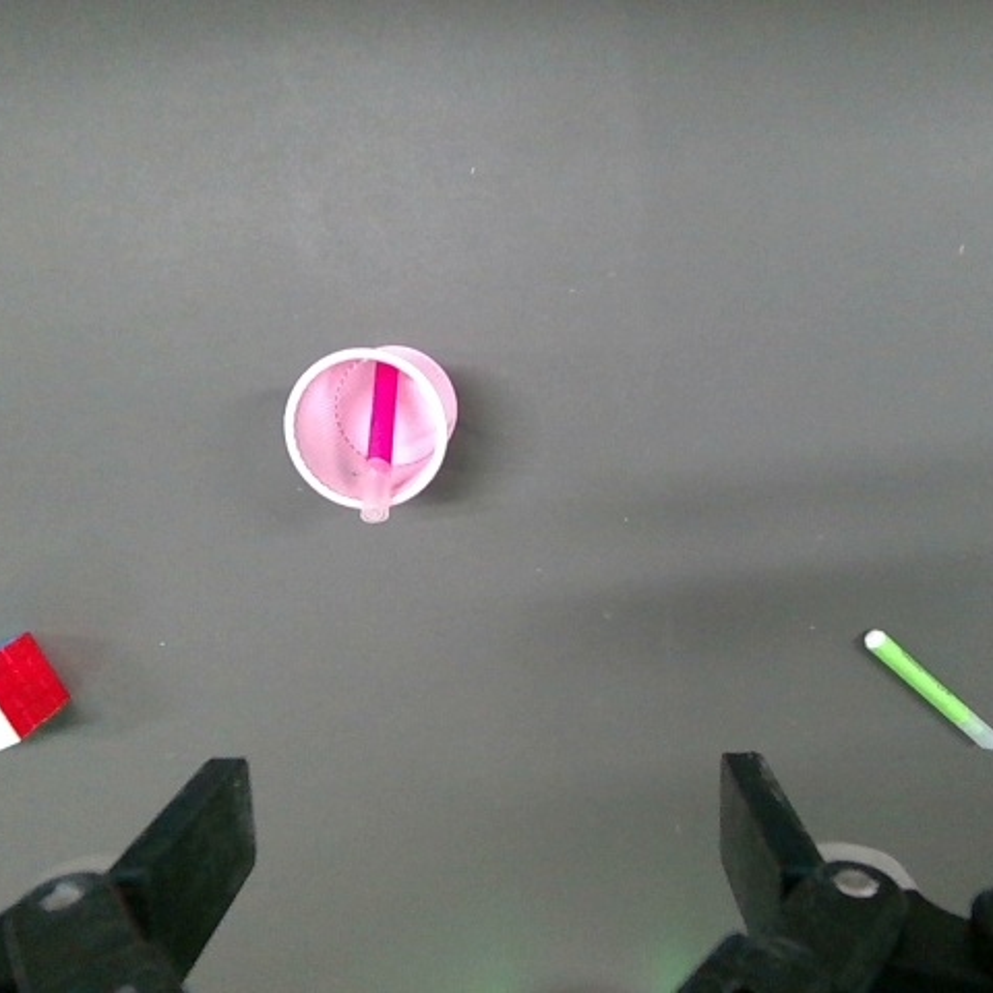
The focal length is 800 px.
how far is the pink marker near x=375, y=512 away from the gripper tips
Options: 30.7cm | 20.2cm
30.7cm
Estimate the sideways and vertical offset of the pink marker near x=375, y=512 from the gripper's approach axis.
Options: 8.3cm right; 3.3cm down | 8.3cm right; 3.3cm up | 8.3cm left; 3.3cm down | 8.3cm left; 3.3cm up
8.3cm left; 3.3cm up
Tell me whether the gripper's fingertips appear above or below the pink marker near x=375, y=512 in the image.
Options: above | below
below
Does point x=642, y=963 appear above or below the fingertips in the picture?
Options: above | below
below
